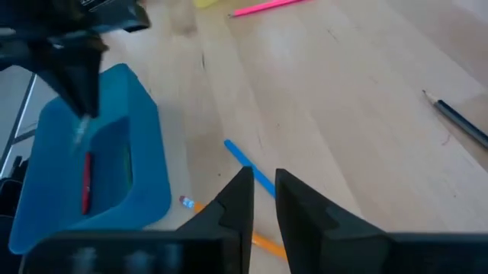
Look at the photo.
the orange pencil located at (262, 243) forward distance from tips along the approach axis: 0.069 metres
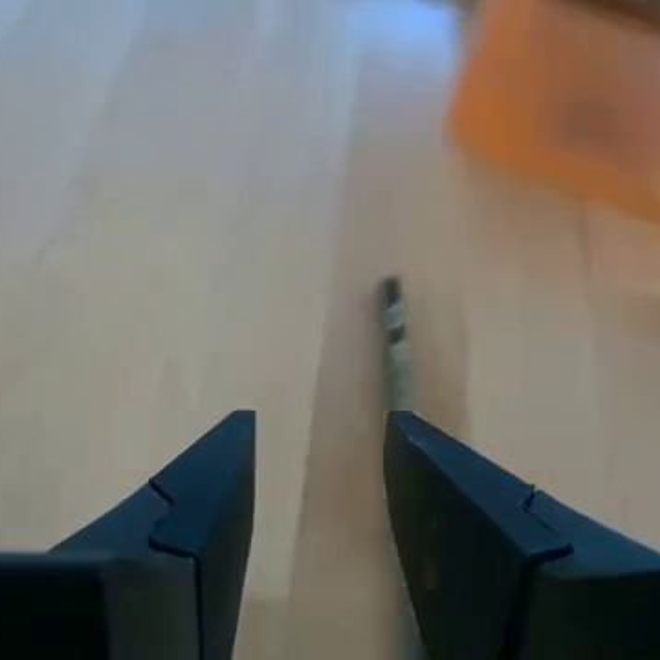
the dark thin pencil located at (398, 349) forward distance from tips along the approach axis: 0.077 metres
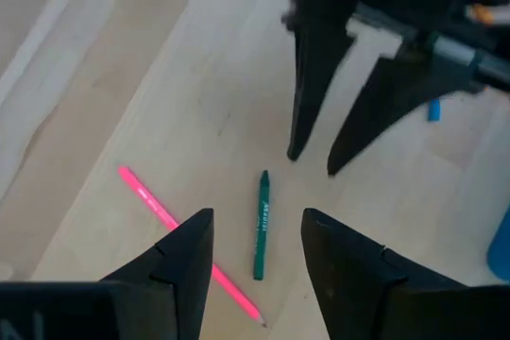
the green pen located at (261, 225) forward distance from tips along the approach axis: 0.122 metres
